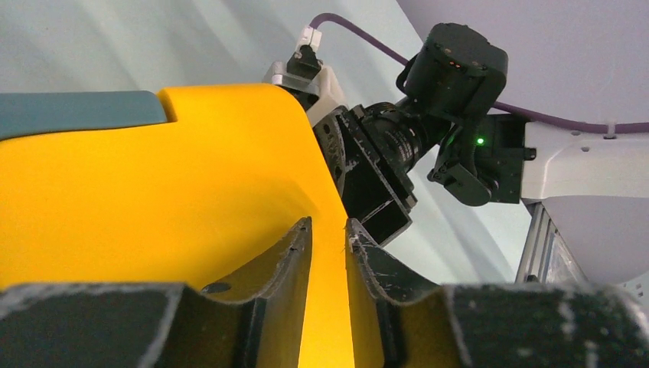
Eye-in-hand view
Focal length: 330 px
Looking at this photo, what's the depth of the spot at pixel (49, 103) in inches? -> around 4 inches
How much farther away does the spot at pixel (580, 283) sit than the spot at pixel (595, 86) in inches? -> around 6 inches
Tell me how far into the scene the spot at pixel (151, 132) sits, measured from the camera. Give it in inches. -> around 5 inches
Tell me which of the spot at pixel (614, 234) and the spot at pixel (408, 148) is more distant from the lens. -> the spot at pixel (614, 234)
The spot at pixel (252, 327) is how far from the camera in inches? -> around 2 inches
How far apart are the spot at pixel (408, 148) and the spot at pixel (614, 234) in real space, point to point in inches? -> around 27 inches
Q: distance between the spot at pixel (49, 103) and the spot at pixel (580, 283) in inches? -> around 36 inches
Estimate the real-world distance between the spot at pixel (595, 86) and the spot at pixel (252, 327). Give it in inches. -> around 29 inches
